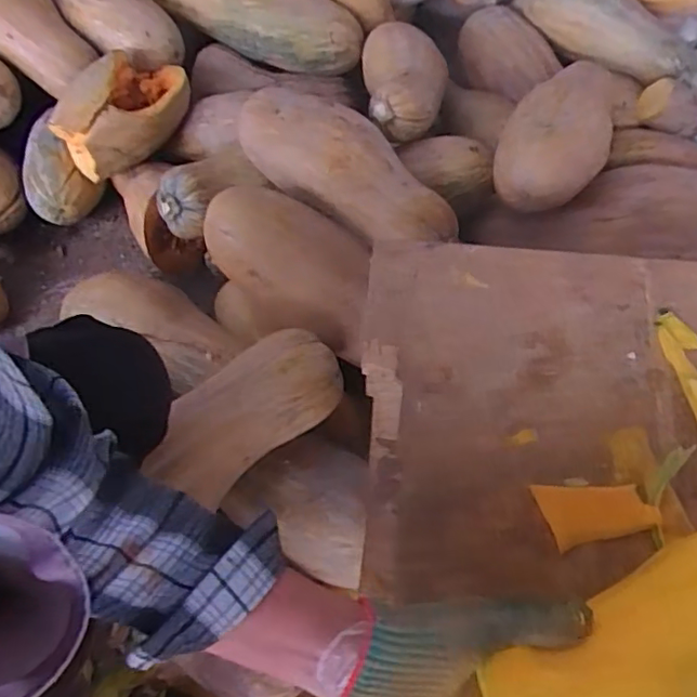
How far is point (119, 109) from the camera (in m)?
0.850
